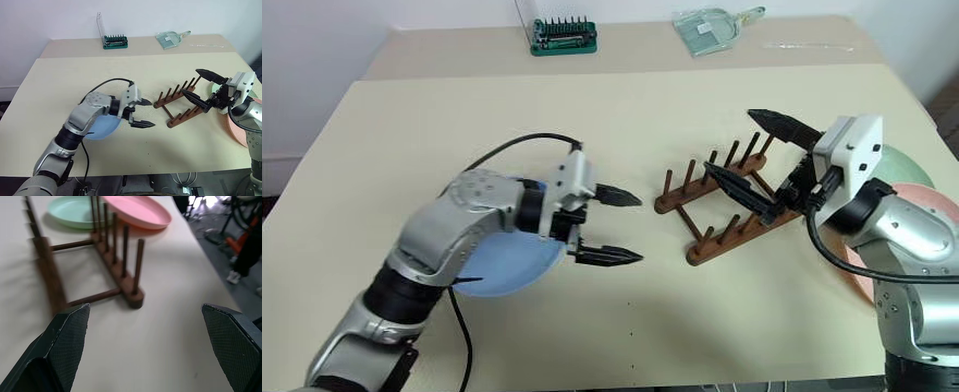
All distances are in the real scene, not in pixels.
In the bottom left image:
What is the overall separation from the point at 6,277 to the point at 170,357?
0.26 meters

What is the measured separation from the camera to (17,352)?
170 mm

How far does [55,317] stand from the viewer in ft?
0.25

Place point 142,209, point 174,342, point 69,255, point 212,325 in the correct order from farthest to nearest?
point 142,209 → point 69,255 → point 174,342 → point 212,325

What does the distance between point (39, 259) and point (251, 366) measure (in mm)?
227

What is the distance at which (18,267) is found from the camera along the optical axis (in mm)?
265

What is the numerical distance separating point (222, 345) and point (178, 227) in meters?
0.41

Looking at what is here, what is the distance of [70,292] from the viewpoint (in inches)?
9.25

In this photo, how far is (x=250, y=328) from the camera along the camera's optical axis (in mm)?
67

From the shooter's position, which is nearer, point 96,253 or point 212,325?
point 212,325

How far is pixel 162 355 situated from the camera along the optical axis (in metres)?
0.18

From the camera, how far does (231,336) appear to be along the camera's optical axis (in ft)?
0.24

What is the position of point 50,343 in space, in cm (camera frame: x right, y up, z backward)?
(-3.0, -1.8, -6.1)

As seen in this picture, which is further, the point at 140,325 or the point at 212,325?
the point at 140,325

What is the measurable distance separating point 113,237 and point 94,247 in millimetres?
90

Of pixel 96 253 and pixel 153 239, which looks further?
pixel 153 239

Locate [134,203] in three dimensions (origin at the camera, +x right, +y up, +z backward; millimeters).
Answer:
(11, 267, -463)

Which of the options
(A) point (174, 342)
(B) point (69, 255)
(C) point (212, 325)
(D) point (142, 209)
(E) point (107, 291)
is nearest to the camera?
(C) point (212, 325)

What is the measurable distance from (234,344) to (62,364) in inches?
2.92

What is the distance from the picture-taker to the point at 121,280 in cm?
23.5

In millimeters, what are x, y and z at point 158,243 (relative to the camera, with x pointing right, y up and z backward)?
(63, 116, -356)

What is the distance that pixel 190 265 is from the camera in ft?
1.01

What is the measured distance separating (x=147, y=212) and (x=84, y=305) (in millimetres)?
441
